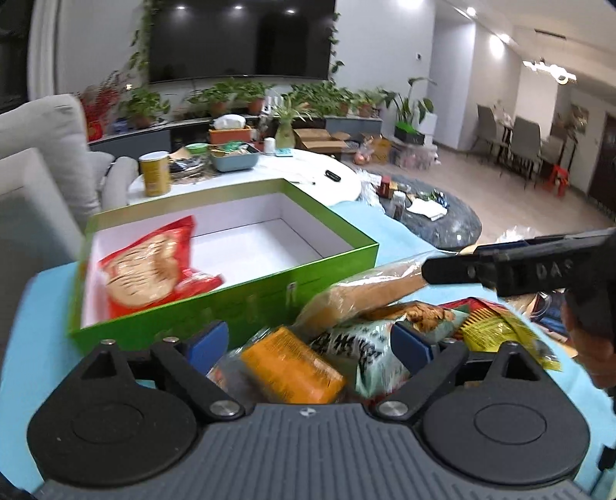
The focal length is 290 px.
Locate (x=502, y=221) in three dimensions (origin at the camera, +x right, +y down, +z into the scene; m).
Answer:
(1.594, -0.292, 1.965)

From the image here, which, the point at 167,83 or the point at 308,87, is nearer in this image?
the point at 167,83

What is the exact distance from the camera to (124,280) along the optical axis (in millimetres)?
219

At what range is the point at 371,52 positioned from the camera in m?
2.326

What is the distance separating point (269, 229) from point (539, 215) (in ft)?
10.160

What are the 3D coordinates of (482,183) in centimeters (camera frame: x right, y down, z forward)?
(196.5, -83.4, 274.8)

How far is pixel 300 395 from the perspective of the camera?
0.557ft

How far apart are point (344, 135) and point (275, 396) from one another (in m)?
2.442

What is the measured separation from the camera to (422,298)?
1.018 feet

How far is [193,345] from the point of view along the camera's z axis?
0.100 meters

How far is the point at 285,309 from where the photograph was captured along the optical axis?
0.243m

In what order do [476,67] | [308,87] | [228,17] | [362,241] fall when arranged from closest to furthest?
[362,241] < [228,17] < [308,87] < [476,67]

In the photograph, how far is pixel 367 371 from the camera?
17.4 cm

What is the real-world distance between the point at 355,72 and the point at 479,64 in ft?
7.532

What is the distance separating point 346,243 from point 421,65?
348.0cm

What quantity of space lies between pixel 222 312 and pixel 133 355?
0.124 m

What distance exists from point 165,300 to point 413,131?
268.7cm

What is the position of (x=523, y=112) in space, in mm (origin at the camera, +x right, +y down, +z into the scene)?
(3796, -2561, 3530)

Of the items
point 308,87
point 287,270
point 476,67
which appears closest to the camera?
point 287,270

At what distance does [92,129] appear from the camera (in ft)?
5.149

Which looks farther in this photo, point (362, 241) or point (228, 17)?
point (228, 17)

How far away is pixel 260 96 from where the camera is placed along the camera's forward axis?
209.0 centimetres

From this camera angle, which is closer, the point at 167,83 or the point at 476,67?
the point at 167,83
